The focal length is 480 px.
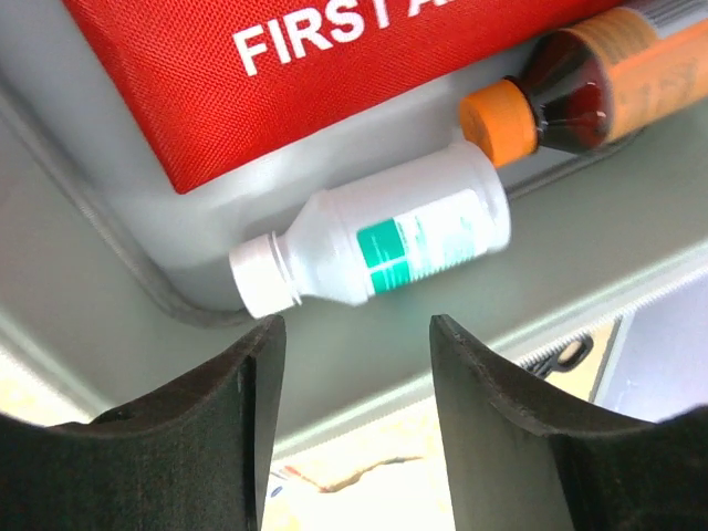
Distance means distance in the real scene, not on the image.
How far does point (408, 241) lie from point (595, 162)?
0.105 m

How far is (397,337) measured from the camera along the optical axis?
177 mm

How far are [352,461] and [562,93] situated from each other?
256 mm

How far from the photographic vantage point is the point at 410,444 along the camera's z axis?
1.065 feet

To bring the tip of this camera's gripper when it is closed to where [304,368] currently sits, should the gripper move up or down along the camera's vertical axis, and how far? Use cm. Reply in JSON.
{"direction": "down", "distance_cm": 2.0}

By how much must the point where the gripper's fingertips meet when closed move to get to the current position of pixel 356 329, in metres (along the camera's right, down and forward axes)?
(0.000, 0.007, 0.035)

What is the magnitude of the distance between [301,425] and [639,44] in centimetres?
16.7

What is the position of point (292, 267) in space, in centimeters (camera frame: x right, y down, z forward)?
(-2.2, 0.1, 17.2)

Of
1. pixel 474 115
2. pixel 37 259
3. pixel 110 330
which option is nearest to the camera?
pixel 37 259

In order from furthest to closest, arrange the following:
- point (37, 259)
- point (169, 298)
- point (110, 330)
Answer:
point (169, 298) > point (110, 330) > point (37, 259)

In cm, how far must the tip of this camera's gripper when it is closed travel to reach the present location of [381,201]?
4.6

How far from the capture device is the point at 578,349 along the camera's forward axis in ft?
1.042

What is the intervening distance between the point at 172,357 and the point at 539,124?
159 mm

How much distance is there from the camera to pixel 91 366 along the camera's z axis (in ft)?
0.442

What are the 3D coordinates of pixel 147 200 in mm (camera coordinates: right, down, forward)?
(-75, -24, 177)

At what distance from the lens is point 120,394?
0.143 meters

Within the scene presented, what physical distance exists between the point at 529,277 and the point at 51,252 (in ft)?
0.515

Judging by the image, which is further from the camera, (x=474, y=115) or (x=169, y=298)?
(x=169, y=298)

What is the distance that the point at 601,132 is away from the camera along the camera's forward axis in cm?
16.5

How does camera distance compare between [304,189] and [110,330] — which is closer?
[110,330]

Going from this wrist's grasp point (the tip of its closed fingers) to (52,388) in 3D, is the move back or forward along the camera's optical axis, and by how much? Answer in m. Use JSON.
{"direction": "back", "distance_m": 0.029}

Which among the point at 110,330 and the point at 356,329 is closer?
the point at 110,330

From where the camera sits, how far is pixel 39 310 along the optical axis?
0.121m

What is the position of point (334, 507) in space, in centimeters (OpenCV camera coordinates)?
(-1.3, 16.8, 33.1)

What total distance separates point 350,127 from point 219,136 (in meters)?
0.049

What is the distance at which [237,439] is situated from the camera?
0.090m

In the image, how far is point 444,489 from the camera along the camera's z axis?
1.200 ft
